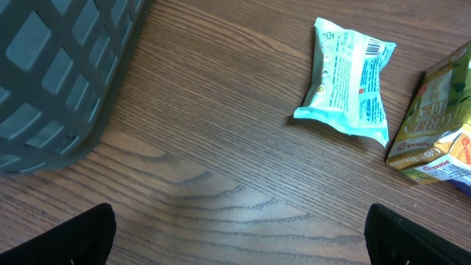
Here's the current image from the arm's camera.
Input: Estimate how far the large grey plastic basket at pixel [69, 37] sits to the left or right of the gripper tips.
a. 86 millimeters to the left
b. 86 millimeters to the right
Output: a
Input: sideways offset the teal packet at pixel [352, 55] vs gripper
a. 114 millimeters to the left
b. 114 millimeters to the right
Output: b
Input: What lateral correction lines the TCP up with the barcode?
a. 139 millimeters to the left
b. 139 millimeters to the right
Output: b
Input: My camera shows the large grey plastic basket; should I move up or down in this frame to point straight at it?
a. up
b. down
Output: a
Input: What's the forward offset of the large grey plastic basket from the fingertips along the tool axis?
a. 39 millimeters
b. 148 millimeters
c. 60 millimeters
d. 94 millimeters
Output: c
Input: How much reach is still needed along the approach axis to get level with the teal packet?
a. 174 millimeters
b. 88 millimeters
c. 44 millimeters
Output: a
